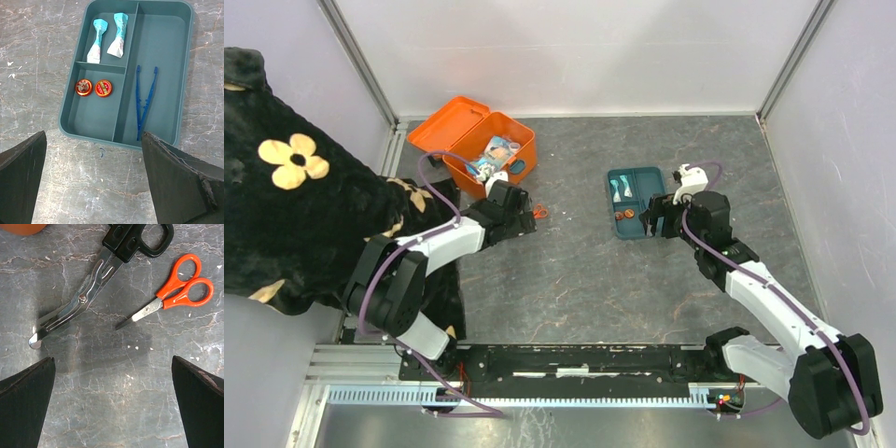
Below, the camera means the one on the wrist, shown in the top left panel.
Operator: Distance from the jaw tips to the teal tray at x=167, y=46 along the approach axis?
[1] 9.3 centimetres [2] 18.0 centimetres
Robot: 2
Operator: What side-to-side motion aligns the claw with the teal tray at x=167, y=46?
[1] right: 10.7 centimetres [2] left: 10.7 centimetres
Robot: 1
